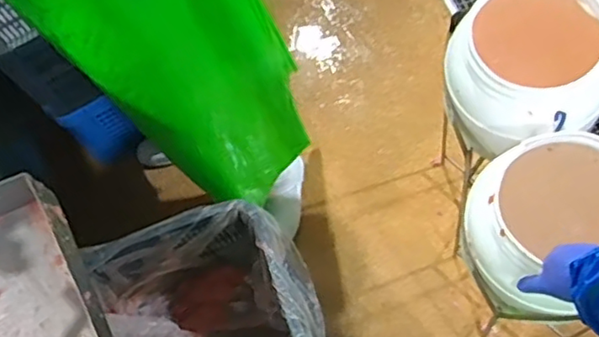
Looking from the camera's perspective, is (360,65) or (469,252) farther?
(360,65)

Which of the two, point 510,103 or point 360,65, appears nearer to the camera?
point 510,103

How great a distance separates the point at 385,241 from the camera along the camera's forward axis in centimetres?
149.8

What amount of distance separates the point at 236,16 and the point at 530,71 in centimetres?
49.7

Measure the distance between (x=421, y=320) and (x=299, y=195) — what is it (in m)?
0.426

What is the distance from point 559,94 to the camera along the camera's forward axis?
86.4 centimetres

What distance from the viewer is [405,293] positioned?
1439 millimetres

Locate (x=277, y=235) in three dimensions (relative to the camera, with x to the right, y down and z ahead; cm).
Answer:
(-3.8, 12.2, 109.1)

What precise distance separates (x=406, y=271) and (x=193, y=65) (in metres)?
0.729

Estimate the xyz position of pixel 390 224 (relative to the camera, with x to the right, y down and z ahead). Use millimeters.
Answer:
(233, 143, 1518)

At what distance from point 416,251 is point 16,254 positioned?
897 mm

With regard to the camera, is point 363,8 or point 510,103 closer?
point 510,103

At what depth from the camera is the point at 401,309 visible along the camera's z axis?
1.423m

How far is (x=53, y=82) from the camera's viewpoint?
1448mm

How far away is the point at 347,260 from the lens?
1.494 meters

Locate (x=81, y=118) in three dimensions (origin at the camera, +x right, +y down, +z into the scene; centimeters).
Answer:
(-52.0, -11.4, 154.3)

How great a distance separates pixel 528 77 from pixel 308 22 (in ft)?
3.016

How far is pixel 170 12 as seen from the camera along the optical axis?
3.211ft

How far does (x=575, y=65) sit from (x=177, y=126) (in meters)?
0.670

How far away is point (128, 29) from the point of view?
95.7cm

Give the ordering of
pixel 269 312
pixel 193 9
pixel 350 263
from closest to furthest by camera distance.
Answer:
pixel 193 9
pixel 269 312
pixel 350 263

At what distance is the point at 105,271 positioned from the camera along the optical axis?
1131 millimetres

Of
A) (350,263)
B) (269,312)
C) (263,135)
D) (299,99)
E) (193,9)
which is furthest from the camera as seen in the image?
(299,99)
